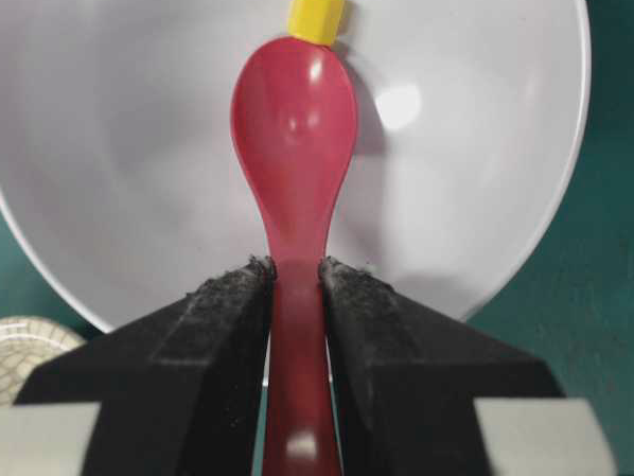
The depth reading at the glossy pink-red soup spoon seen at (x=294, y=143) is 195 millimeters.
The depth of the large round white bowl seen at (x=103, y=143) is 210 millimeters.
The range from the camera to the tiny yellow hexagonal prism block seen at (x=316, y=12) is 202 millimeters.
